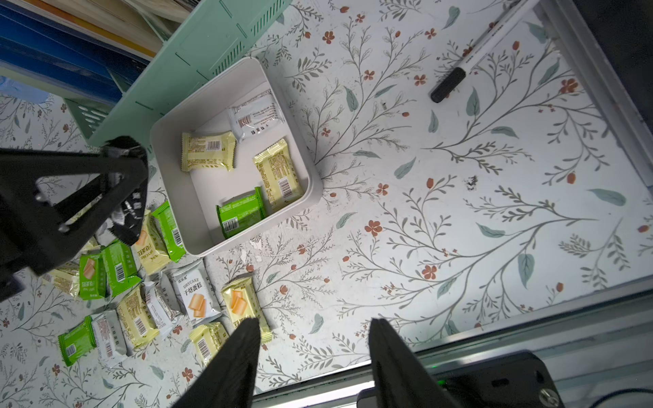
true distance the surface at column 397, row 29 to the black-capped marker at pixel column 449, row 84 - 10.0cm
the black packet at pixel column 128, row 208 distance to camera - 18.9cm
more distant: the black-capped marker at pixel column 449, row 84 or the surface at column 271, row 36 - the surface at column 271, row 36
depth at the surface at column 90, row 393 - 39.0cm
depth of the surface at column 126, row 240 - 19.5cm
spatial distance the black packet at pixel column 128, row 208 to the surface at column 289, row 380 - 27.5cm
